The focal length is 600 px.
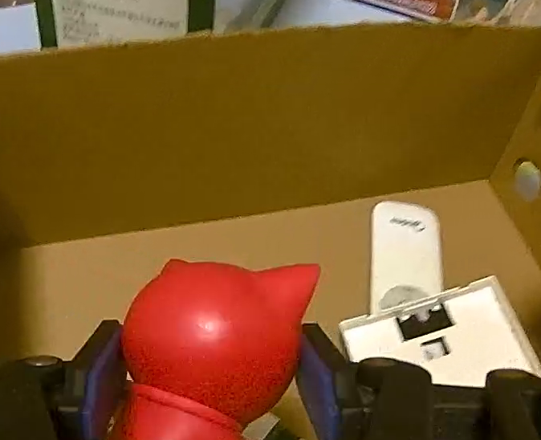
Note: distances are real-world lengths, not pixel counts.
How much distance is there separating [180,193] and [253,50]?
95 millimetres

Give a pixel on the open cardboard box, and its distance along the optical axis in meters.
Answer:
[229,129], 0.288 meters

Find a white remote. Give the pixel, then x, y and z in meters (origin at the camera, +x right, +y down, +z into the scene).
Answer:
(406,246), at (0.077, 0.015, 0.334)

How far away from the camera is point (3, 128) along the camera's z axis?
244 mm

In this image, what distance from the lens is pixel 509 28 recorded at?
0.29m

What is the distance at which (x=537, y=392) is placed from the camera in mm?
90

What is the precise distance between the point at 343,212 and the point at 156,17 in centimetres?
16.0

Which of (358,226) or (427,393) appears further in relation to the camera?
(358,226)

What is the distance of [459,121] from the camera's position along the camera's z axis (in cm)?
33.8

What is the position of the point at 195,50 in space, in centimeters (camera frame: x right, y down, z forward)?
(-3.1, -7.2, 24.6)

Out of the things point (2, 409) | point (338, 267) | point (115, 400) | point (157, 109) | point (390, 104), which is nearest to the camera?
point (2, 409)

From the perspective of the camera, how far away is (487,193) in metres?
0.39

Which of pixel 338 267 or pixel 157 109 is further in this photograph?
pixel 338 267

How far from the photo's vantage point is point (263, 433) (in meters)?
0.25

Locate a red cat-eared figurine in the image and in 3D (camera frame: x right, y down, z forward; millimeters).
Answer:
(213,346), at (-12, 28, 129)

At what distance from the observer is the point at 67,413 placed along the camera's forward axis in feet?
0.32

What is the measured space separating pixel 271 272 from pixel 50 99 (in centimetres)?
14.9

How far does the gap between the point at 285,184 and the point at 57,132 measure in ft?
0.43

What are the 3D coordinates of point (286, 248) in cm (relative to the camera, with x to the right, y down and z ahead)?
(0.9, 1.6, 33.9)

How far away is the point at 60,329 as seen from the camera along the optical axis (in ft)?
0.94

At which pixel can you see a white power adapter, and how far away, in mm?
(446, 334), 288 mm
